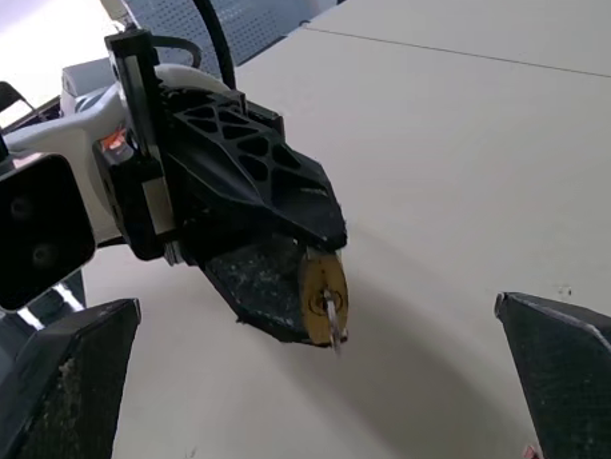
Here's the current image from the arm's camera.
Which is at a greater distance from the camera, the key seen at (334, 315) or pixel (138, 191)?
Pixel (138, 191) sits farther back.
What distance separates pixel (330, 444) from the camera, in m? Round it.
Pixel (330, 444) sits about 0.22 meters away.
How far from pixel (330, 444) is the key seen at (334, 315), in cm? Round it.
About 12 centimeters apart.
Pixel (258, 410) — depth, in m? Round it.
It's roughly 0.25 meters from the lens.
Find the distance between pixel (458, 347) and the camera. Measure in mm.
Pixel (458, 347) sits about 235 millimeters away.
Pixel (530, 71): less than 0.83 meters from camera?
Yes
